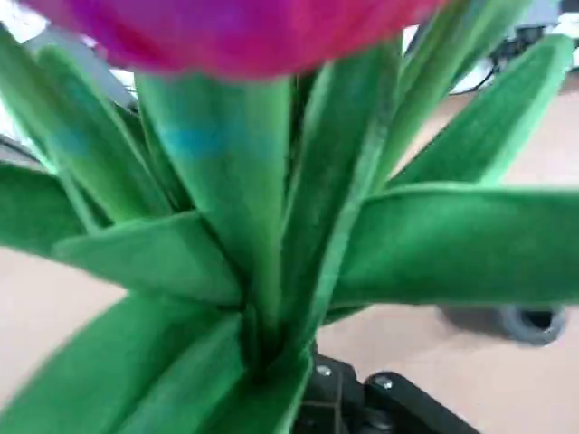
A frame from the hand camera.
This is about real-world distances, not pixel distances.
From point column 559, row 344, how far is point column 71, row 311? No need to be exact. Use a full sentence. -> The actual distance between point column 559, row 344 and point column 71, row 311 is close to 0.94 m.
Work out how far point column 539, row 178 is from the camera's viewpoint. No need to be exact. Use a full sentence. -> Point column 539, row 178 sits 0.72 m from the camera.
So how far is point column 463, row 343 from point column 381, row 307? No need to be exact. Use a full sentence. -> Point column 463, row 343 and point column 381, row 307 sit about 0.17 m from each other.
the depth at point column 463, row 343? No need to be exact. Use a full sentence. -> The image puts point column 463, row 343 at a depth of 0.65 m.
